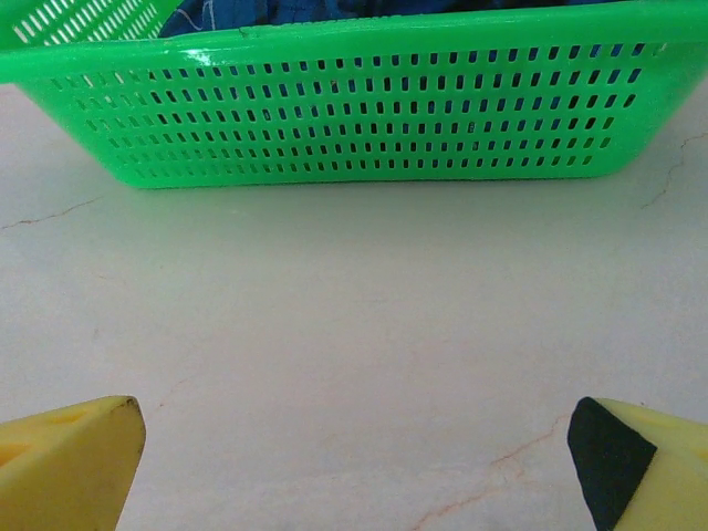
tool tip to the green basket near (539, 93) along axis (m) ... 0.12
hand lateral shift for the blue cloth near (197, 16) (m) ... left 0.10
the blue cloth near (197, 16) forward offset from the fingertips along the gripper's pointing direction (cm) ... 25
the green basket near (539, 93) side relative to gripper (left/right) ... right
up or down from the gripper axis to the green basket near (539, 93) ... up
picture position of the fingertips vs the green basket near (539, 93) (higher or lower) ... lower
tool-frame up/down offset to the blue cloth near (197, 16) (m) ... up 0.09
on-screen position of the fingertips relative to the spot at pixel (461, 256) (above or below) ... below
